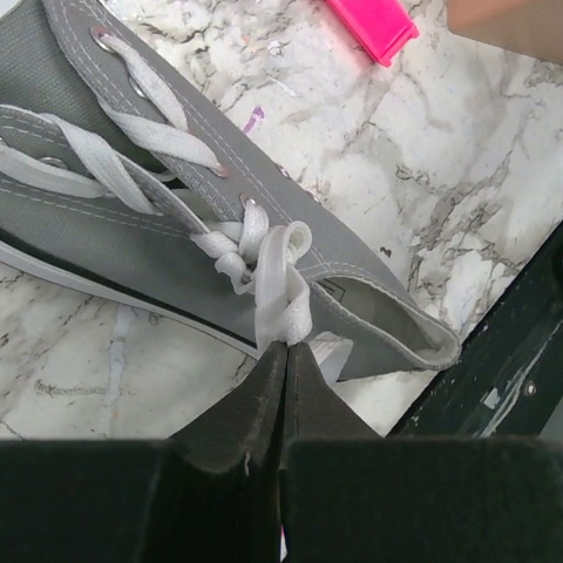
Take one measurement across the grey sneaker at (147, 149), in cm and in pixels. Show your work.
Actual span ≈ 8.1 cm
Edge pixels: (96, 294), (176, 71)
Span in pixels = √((176 - 96)² + (294 - 71)²) = 237 px
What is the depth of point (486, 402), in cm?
36.4
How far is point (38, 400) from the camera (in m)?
0.188
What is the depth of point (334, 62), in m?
0.260
